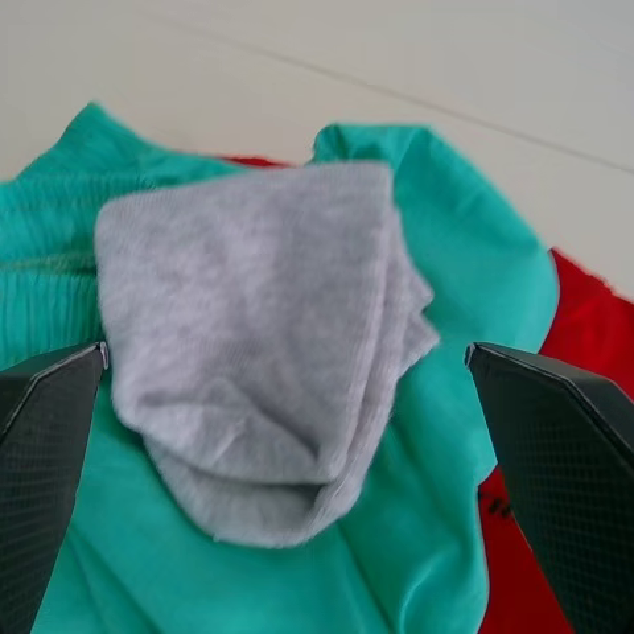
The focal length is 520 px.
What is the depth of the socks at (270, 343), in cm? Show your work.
Actual size: about 10.5 cm
Edges: (244, 173), (302, 542)
Apparent size = sqrt((302 - 244)^2 + (542 - 173)^2) = 374 px
Depth = focal length * actual size / apparent size = 520 * 10.5 / 374 = 14.6 cm
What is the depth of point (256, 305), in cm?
13.9
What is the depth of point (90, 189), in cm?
16.6
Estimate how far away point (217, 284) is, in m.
0.14
